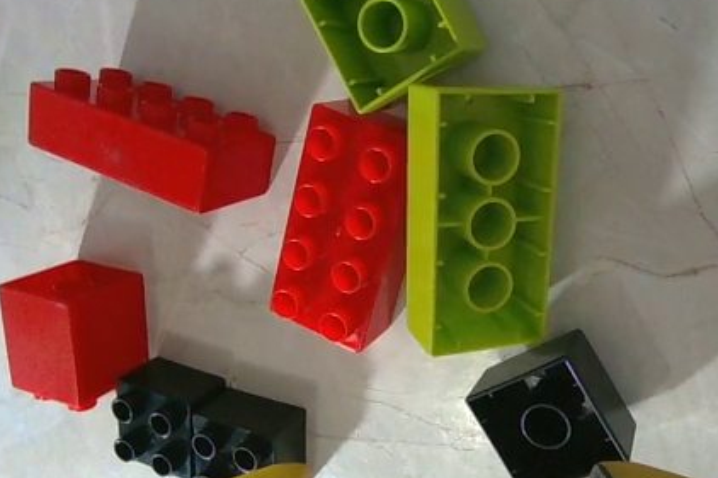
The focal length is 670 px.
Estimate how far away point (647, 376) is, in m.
0.18
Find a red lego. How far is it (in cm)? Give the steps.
Position in the image: (164, 145)
Endpoints: (32, 93), (268, 180)
Size in pixels = √((268 − 32)² + (180 − 93)²) = 252 px
Physical size ≈ 7.0 cm
Distance from the camera = focal length × physical size ÷ size in pixels = 670 × 7.0 ÷ 252 = 18.6 cm
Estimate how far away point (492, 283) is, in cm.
16.8
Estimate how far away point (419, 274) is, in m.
0.16
